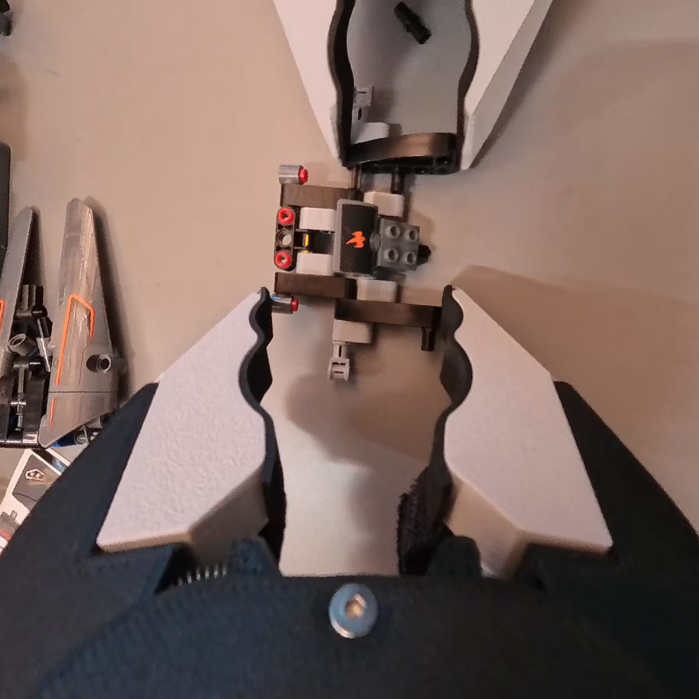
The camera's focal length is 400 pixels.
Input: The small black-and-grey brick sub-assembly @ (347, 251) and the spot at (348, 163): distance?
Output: 1.5 inches.
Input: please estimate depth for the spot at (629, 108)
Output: 5.3 inches.
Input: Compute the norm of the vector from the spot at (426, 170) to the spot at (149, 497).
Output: 5.2 inches.
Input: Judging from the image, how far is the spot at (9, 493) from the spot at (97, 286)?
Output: 4.6 inches.
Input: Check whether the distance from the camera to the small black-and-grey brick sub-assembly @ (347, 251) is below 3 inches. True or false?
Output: False.
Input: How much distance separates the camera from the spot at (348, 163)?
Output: 5.7 inches.
